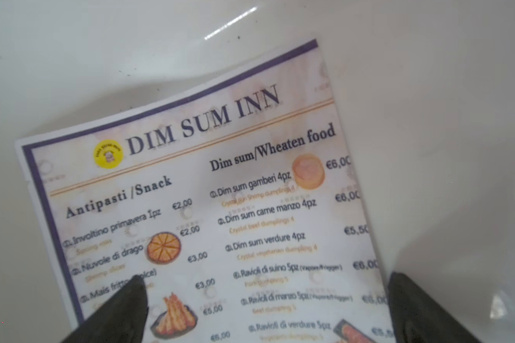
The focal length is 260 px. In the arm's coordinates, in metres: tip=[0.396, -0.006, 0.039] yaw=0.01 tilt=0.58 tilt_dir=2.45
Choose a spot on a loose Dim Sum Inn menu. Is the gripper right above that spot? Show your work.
Loose Dim Sum Inn menu: pixel (215, 235)
Going straight down, the gripper lands at: (291, 264)
Error right in the image: about -0.036 m
Error up in the image: about 0.007 m
Image right, in the arm's axes = (cos(yaw), sin(yaw)) = (cos(0.01), sin(0.01)) = (1.000, 0.010)
Image up, in the arm's axes = (-sin(yaw), cos(yaw)) = (-0.010, 1.000)
Move = error right * image right + error up * image up = -0.036 * (1.000, 0.010) + 0.007 * (-0.010, 1.000) = (-0.036, 0.007) m
New position = tip + move = (0.396, -0.006) + (-0.036, 0.007) = (0.360, 0.001) m
Length of the move = sqrt((-0.036)^2 + 0.007^2) = 0.037 m
Lined up (within 0.02 m)? 0.037 >= 0.02, so no
